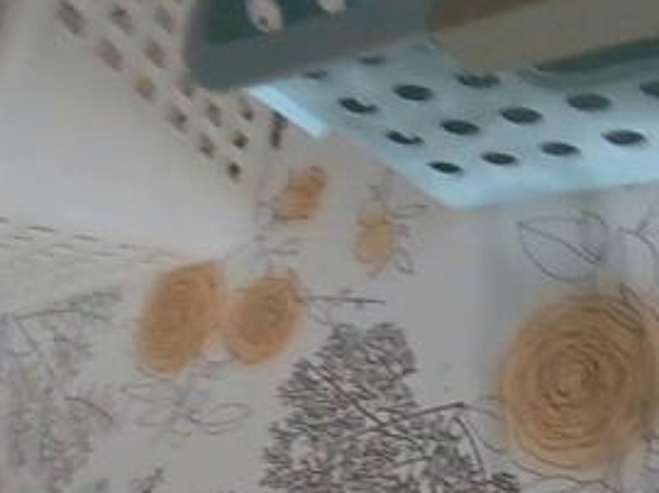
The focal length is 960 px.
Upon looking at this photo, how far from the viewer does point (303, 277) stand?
0.895ft

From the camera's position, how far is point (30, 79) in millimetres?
202

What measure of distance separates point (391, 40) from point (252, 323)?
0.467 ft

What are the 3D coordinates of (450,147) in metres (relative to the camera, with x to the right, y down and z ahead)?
(0.026, -0.021, 0.208)

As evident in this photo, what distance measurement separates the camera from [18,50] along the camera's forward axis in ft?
0.652

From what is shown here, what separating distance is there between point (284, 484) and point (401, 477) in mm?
38

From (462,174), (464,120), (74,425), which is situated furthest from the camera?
(74,425)

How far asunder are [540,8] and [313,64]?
0.044m

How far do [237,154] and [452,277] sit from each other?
80 mm

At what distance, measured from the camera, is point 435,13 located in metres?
0.147

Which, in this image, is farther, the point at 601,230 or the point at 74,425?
the point at 74,425

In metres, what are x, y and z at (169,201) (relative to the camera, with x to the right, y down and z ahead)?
(-0.042, -0.012, 0.259)

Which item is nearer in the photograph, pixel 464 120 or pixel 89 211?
pixel 464 120

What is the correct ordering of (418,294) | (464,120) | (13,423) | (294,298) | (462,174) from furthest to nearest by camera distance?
(13,423) > (294,298) > (418,294) > (462,174) > (464,120)

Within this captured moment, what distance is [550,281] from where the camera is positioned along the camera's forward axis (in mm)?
215

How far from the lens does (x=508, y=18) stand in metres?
0.139

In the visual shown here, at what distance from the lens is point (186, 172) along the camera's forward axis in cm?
26.0

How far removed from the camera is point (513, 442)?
20.3 cm

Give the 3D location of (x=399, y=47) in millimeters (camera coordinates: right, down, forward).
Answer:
(11, -31, 154)

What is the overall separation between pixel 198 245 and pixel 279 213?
1.04 inches

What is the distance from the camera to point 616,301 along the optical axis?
20.1 cm

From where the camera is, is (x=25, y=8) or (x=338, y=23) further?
(x=25, y=8)

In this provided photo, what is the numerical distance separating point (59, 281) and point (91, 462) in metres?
0.060
